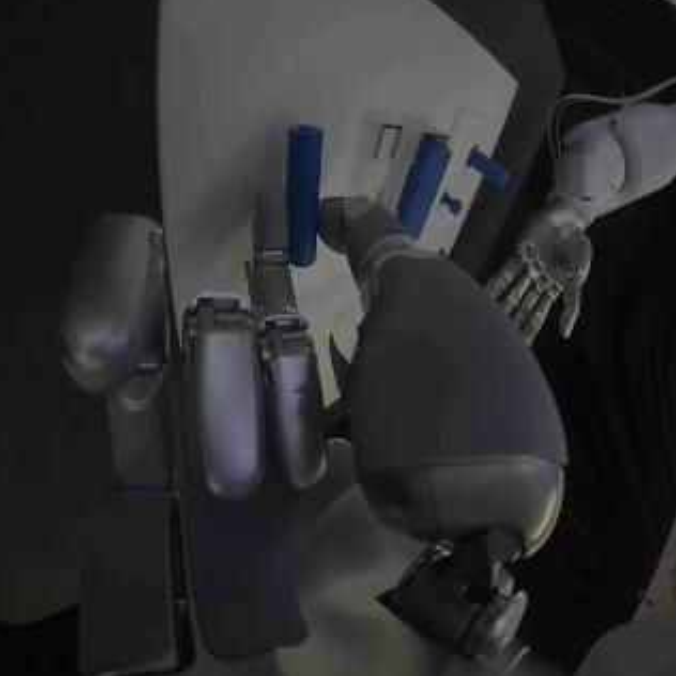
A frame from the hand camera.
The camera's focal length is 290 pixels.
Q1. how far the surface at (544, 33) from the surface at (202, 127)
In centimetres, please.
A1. They're about 48.2 centimetres apart.

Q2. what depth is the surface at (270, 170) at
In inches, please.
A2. 5.1 inches from the camera.

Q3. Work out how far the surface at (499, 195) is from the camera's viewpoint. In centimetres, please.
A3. The depth is 47.4 centimetres.

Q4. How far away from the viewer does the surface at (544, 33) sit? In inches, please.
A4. About 10.0 inches.

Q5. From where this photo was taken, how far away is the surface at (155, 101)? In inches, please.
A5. That's 3.0 inches.

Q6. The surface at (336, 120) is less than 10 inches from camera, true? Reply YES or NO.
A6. YES

